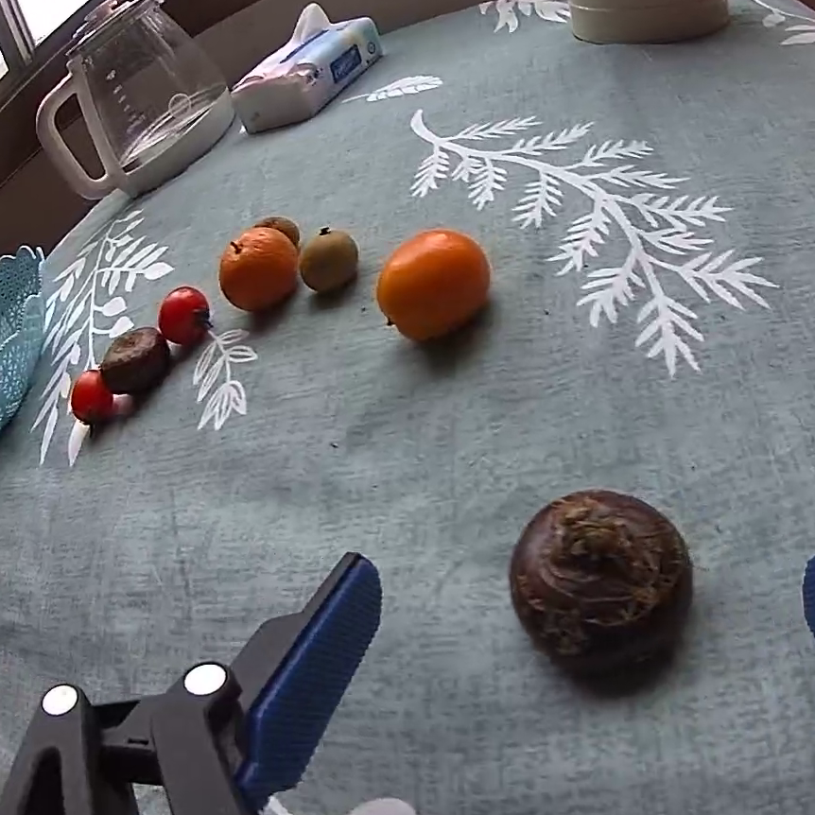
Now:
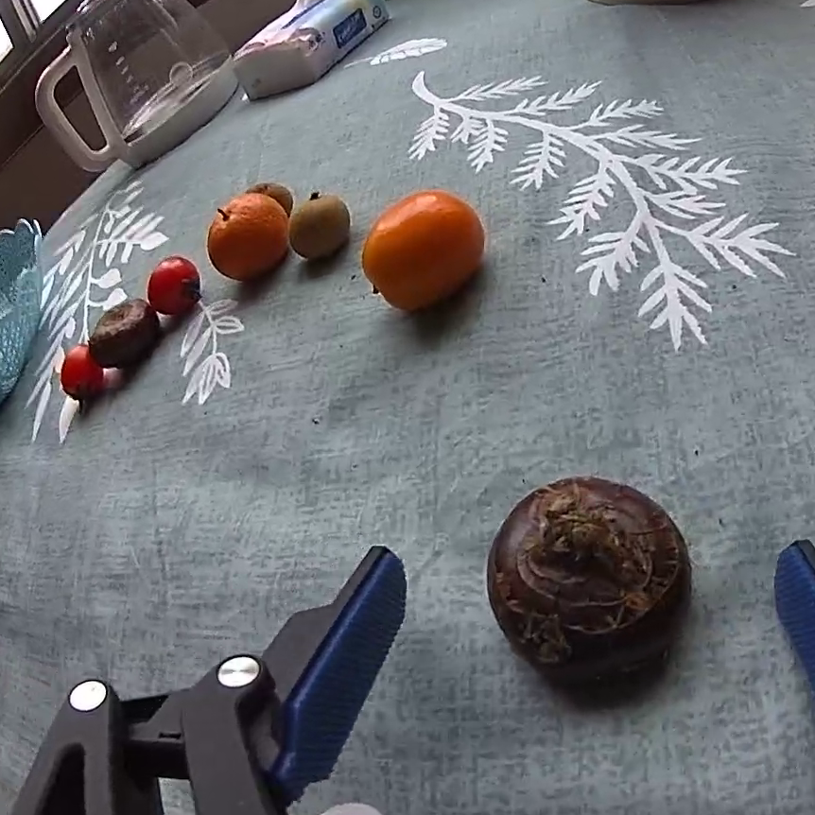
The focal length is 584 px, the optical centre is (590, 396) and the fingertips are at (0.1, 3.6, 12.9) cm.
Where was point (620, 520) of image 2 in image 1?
[629, 526]
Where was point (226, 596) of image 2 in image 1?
[253, 609]
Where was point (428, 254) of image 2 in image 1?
[439, 290]
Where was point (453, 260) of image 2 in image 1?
[462, 295]
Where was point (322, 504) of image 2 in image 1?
[345, 522]
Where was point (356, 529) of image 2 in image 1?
[380, 544]
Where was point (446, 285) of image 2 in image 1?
[456, 318]
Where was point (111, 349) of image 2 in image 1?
[122, 376]
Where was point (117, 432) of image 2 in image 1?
[132, 456]
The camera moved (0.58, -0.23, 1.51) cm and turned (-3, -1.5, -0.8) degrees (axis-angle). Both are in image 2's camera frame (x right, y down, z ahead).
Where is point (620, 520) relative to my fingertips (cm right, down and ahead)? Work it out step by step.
Match in image 1: (629, 526)
Lens distortion: small
Without the rotation = (629, 526) rotated by (3, 1.5, 0.8) degrees = (642, 495)
Parallax in y = 495 - 520 = -25 px
Pixels from centre = 495 - 396 = 99 px
Depth = (focal length × move down - pixels from centre × move ahead) / parallax = (584 × (-0.23) - 99 × 1.51) / (-25) = (-134.32 - 149.49) / (-25) = -283.81 / (-25) = 11.4 cm
Right of the camera = (x - centre x) × depth / focal length = (620 - 590) × 11.4 / 584 = 0.6 cm
Down from the camera = (y - centre y) × depth / focal length = (520 - 396) × 11.4 / 584 = 2.4 cm
From the fingertips = (right, down, depth) - fingertips = (0.6, 2.4, 11.4) - (0.1, 3.6, 12.9) = (0.5, -1.2, -1.5) cm
Would the fingertips close on that exact spot? maybe
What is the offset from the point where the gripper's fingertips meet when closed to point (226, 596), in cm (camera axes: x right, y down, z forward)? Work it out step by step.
Match in image 1: (253, 609)
Lens distortion: too large to triangulate
Depth ≈ 13.5 cm
Right of the camera ≈ -10.4 cm
Down from the camera ≈ 5.7 cm
From the fingertips = (right, down, depth) - fingertips = (-10.4, 5.7, 13.5) - (0.1, 3.6, 12.9) = (-10.5, 2.1, 0.6) cm
Would the fingertips close on that exact spot? no
